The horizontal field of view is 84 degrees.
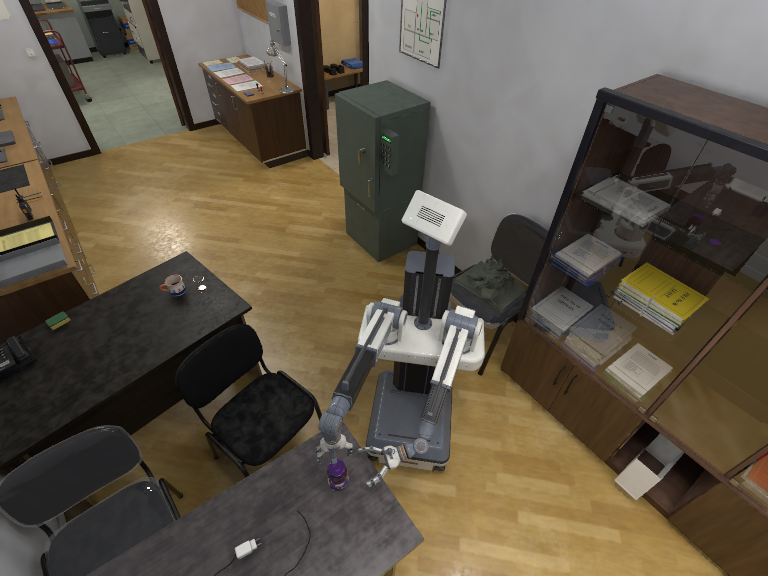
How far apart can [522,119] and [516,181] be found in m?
0.397

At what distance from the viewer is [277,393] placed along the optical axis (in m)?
2.386

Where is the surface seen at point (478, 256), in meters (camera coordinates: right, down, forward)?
(0.766, -0.255, 3.472)

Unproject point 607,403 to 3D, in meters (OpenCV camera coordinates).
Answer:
(1.237, 0.639, 2.370)

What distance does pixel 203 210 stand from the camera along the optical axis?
4.423m

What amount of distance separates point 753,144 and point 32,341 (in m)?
3.267

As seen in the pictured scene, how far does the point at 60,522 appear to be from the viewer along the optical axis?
226.0 cm

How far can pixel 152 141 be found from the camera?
547.2 cm

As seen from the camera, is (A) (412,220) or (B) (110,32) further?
(B) (110,32)

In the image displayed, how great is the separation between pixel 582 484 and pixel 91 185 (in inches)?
213.17

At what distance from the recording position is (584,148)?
1.861 m

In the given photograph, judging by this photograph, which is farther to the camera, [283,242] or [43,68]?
[43,68]

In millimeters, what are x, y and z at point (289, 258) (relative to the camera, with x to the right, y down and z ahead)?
(-865, -270, 3917)

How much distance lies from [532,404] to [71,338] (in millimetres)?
2793

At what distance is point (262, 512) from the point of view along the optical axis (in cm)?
169.4

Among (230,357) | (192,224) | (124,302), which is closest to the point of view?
(230,357)

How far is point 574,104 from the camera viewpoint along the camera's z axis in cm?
230.6

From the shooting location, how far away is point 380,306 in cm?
193.0

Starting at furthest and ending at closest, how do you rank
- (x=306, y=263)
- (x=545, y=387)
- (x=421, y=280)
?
(x=306, y=263) → (x=545, y=387) → (x=421, y=280)

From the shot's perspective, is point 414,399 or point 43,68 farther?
point 43,68

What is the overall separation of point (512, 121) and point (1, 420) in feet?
10.205

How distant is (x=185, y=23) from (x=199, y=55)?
0.357 metres

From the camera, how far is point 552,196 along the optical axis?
266.1 cm
